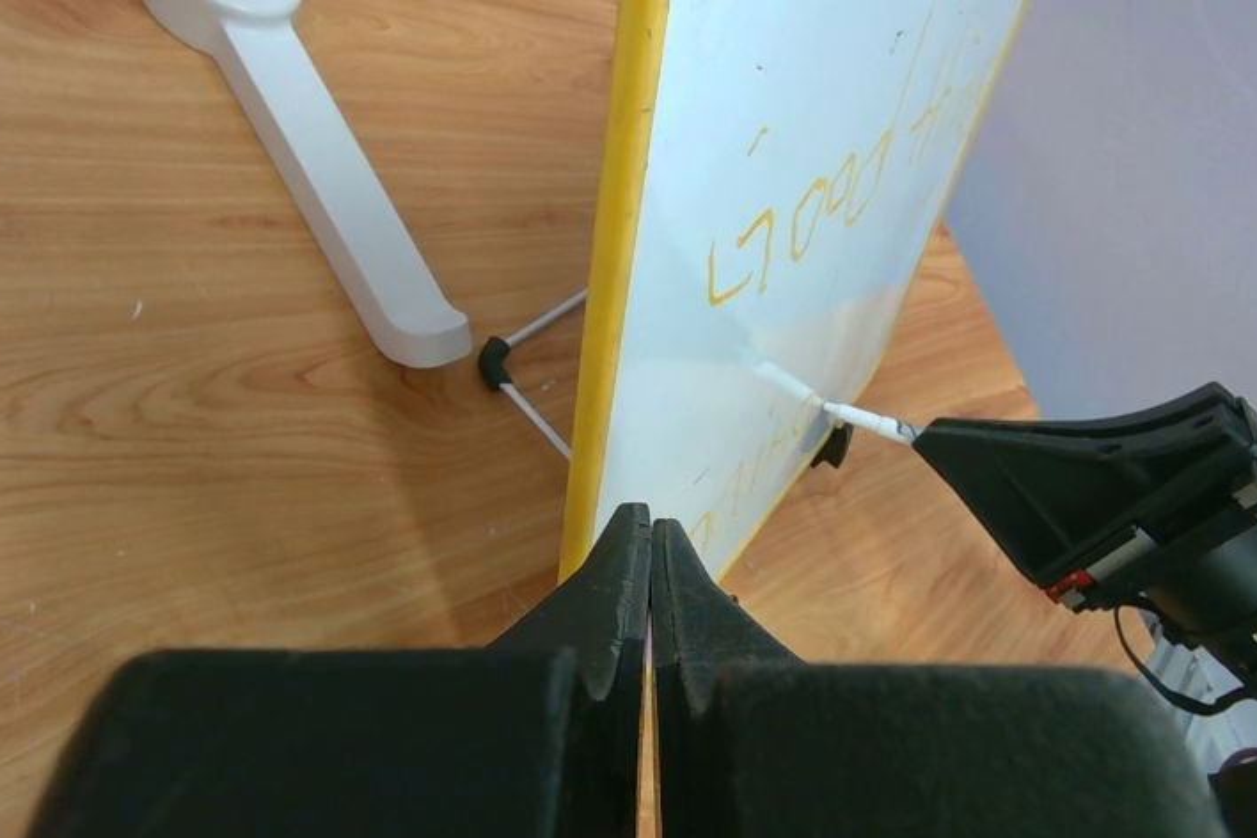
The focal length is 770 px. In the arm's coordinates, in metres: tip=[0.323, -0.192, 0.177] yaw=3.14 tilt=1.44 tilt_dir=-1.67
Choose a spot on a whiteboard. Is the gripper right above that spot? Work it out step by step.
Whiteboard: at (798, 107)
Where the gripper would land: (374, 679)
Error right in the picture: about 0.008 m
Error up in the picture: about 0.088 m
Picture right, in the arm's axes = (cos(yaw), sin(yaw)) = (cos(3.14), sin(3.14)) = (-1.000, 0.002)
Picture up, in the arm's axes = (-sin(yaw), cos(yaw)) = (-0.002, -1.000)
Move = error right * picture right + error up * picture up = 0.008 * (-1.000, 0.002) + 0.088 * (-0.002, -1.000) = (-0.008, -0.088) m
New position = tip + move = (0.323, -0.192) + (-0.008, -0.088) = (0.315, -0.280) m
Length of the move = sqrt((-0.008)^2 + (-0.088)^2) = 0.088 m
Lined up (within 0.02 m)? 0.088 >= 0.02, so no
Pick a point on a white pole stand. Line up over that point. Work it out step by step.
White pole stand: at (405, 293)
Where the gripper would land: (374, 679)
Error right in the picture: about -0.025 m, after correcting for the viewing angle (in raw pixels, the point is right of the landing spot)
Error up in the picture: about 0.143 m
Picture right, in the arm's axes = (cos(yaw), sin(yaw)) = (cos(3.14), sin(3.14)) = (-1.000, 0.002)
Picture up, in the arm's axes = (-sin(yaw), cos(yaw)) = (-0.002, -1.000)
Move = error right * picture right + error up * picture up = -0.025 * (-1.000, 0.002) + 0.143 * (-0.002, -1.000) = (0.025, -0.143) m
New position = tip + move = (0.323, -0.192) + (0.025, -0.143) = (0.348, -0.335) m
Length of the move = sqrt(0.025^2 + (-0.143)^2) = 0.145 m
Lined up before moving (within 0.02 m)? 0.145 >= 0.02, so no
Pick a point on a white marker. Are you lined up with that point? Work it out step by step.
White marker: at (886, 426)
Where the gripper would land: (374, 679)
Error right in the picture: about 0.194 m
Error up in the picture: about 0.132 m
Picture right, in the arm's axes = (cos(yaw), sin(yaw)) = (cos(3.14), sin(3.14)) = (-1.000, 0.002)
Picture up, in the arm's axes = (-sin(yaw), cos(yaw)) = (-0.002, -1.000)
Move = error right * picture right + error up * picture up = 0.194 * (-1.000, 0.002) + 0.132 * (-0.002, -1.000) = (-0.194, -0.132) m
New position = tip + move = (0.323, -0.192) + (-0.194, -0.132) = (0.129, -0.324) m
Length of the move = sqrt((-0.194)^2 + (-0.132)^2) = 0.235 m
Lined up (within 0.02 m)? 0.235 >= 0.02, so no
